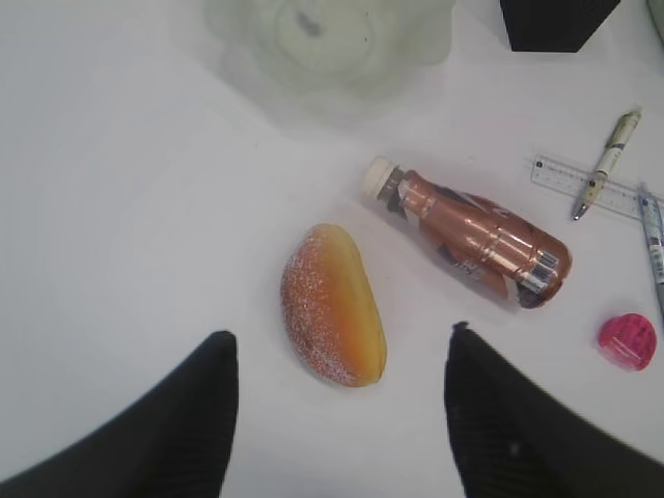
> Of the two upright gridlines in a rule-of-thirds overlay, which one, left or right, is more distant from the bottle at pixel (482, 239)?
1) left
2) right
1
> Pushed sideways the short way to the frame's border, which border does the bottle at pixel (482, 239) hit, left or right?
1) right
2) left
1
